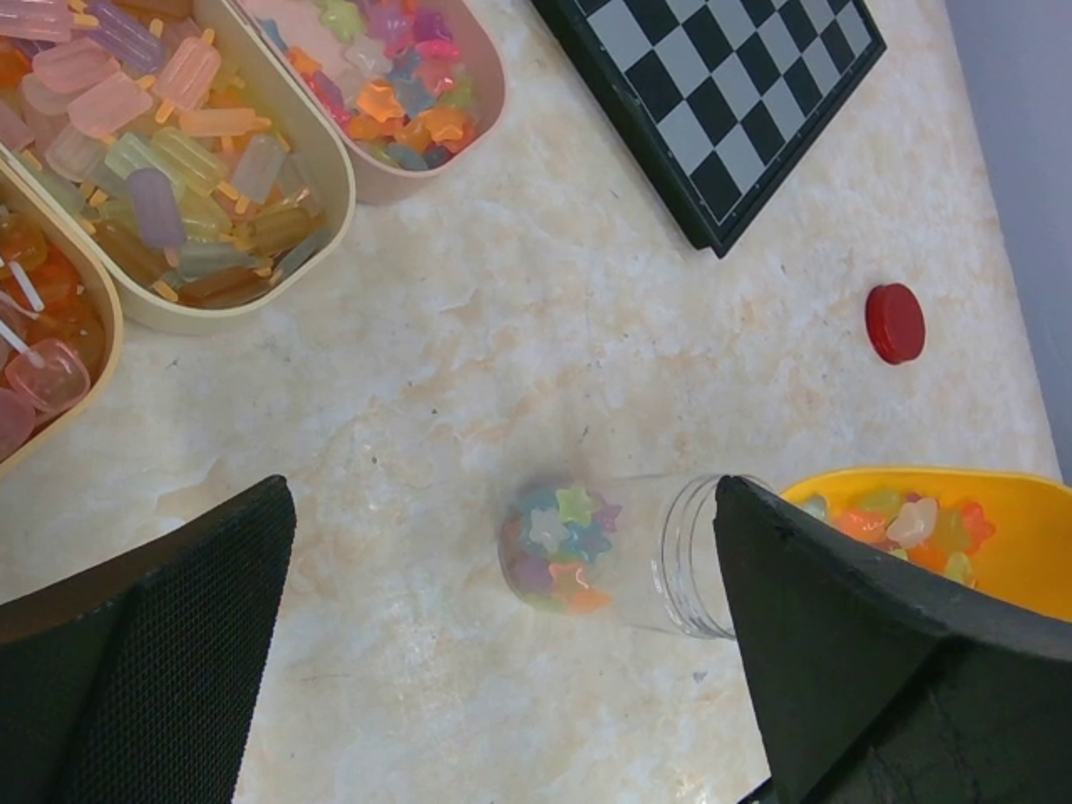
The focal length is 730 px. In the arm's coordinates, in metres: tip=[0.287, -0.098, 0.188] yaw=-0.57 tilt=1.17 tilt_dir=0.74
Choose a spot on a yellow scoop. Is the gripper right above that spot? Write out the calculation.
Yellow scoop: at (1062, 561)
Spot straight below the gripper: (278, 530)
Offset right in the image ≈ 0.219 m
Offset up in the image ≈ -0.012 m
Image right, in the arm's axes = (cos(yaw), sin(yaw)) = (cos(-0.57), sin(-0.57)) = (0.842, -0.540)
Image up, in the arm's axes = (-sin(yaw), cos(yaw)) = (0.540, 0.842)
Move = offset right × image right + offset up × image up = 0.219 × (0.842, -0.540) + (-0.012) × (0.540, 0.842) = (0.178, -0.128) m
New position = tip + move = (0.287, -0.098) + (0.178, -0.128) = (0.465, -0.226) m
Length of the move = √(0.178² + (-0.128)²) = 0.219 m
Lined up (within 0.02 m)? 0.219 ≥ 0.02, so no
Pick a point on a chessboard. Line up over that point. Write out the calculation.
Chessboard: at (721, 79)
Spot straight below the gripper: (278, 530)
Offset right in the image ≈ 0.250 m
Offset up in the image ≈ 0.292 m
Image right, in the arm's axes = (cos(yaw), sin(yaw)) = (cos(-0.57), sin(-0.57)) = (0.842, -0.540)
Image up, in the arm's axes = (-sin(yaw), cos(yaw)) = (0.540, 0.842)
Move = offset right × image right + offset up × image up = 0.250 × (0.842, -0.540) + 0.292 × (0.540, 0.842) = (0.368, 0.111) m
New position = tip + move = (0.287, -0.098) + (0.368, 0.111) = (0.655, 0.013) m
Length of the move = √(0.368² + 0.111²) = 0.384 m
Lined up to begin with (within 0.02 m)? 0.384 ≥ 0.02, so no
